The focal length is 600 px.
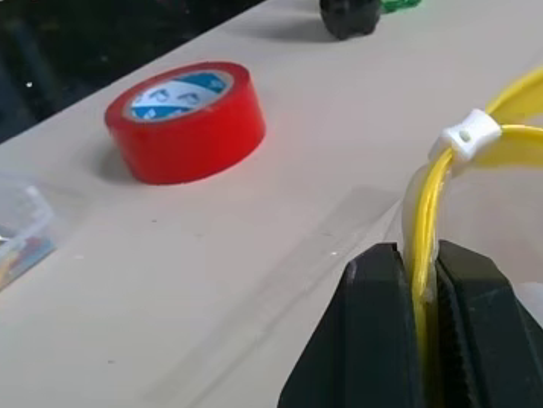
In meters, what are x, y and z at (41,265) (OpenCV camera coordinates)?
(-0.136, 0.038, 0.382)

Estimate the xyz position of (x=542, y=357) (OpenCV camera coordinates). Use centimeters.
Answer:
(3.0, 1.7, 6.4)

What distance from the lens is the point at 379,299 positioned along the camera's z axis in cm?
7.3

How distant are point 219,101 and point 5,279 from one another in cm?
17.0

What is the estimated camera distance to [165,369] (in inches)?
11.25

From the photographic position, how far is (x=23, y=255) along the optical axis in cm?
38.3

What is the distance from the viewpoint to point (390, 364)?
0.064 m

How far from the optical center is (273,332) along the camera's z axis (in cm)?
28.6

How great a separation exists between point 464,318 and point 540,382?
0.038ft

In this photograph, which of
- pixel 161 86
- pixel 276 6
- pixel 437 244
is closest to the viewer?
pixel 437 244

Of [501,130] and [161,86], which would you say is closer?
[501,130]

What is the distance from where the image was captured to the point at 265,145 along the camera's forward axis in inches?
17.25

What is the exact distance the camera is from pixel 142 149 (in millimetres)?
419

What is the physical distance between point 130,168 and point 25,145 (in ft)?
0.466

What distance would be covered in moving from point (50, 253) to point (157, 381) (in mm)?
146

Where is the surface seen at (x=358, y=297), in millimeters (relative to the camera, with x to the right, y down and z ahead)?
(11, 12, 73)

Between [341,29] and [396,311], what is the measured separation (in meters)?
0.514

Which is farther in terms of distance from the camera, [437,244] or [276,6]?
[276,6]

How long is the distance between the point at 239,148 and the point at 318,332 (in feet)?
1.179

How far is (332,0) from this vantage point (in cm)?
53.9

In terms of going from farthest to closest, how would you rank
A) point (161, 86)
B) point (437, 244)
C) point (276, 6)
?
1. point (276, 6)
2. point (161, 86)
3. point (437, 244)

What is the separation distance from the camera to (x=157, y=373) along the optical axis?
0.933 feet
